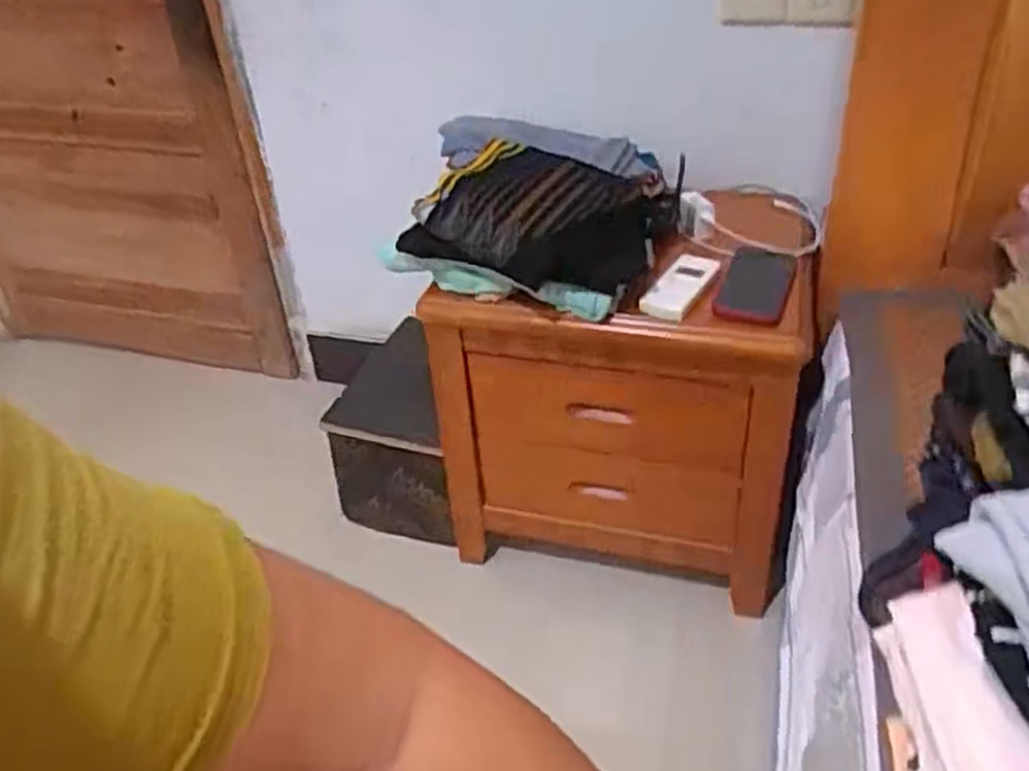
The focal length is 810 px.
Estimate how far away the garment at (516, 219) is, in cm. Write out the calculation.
Edges: (430, 208), (649, 267)
Physical size ≈ 28.2 cm
Size in the image = sqrt((649 - 430)^2 + (267 - 208)^2) = 227 px
Depth = focal length * physical size / size in the image = 810 * 28.2 / 227 = 100.6 cm
